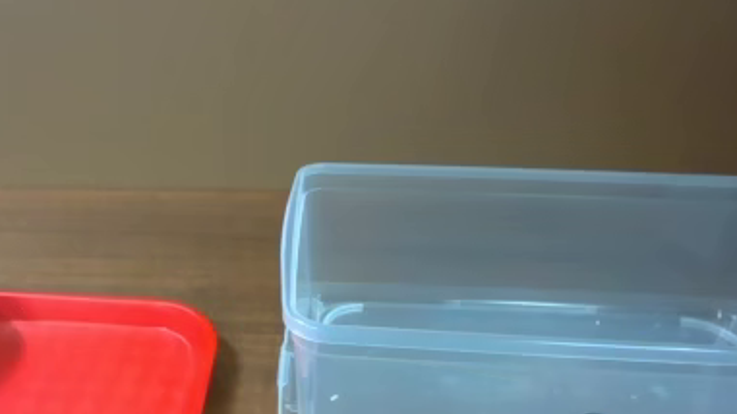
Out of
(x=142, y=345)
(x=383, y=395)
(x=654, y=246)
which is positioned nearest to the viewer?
(x=383, y=395)

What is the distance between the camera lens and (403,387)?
27.9cm

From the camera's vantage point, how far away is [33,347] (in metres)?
0.372

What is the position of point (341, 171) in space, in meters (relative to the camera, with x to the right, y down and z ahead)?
(-0.019, -0.023, 0.407)

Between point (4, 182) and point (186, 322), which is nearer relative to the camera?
point (186, 322)

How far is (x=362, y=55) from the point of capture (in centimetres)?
57.1

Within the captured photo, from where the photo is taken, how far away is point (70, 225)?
0.528 metres

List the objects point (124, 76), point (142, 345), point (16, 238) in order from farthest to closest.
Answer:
point (124, 76)
point (16, 238)
point (142, 345)

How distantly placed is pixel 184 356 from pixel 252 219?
0.653 ft

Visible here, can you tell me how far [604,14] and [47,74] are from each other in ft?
1.641

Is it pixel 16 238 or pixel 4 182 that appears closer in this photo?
pixel 16 238

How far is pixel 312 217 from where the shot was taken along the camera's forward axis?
15.96 inches

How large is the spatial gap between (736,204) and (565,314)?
12.5 cm

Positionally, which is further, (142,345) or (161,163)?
(161,163)

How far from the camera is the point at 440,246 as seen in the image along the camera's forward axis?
0.446 metres

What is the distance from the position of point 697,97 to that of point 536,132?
0.143 meters

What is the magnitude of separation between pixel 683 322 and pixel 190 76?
1.432 ft

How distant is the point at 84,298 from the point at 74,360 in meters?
0.049

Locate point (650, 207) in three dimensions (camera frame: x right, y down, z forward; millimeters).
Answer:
(180, 1, 440)

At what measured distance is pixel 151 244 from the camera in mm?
507

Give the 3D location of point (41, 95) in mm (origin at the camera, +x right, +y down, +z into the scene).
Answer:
(-308, -106, 553)

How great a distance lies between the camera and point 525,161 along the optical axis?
25.16 inches

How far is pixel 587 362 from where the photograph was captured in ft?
0.854
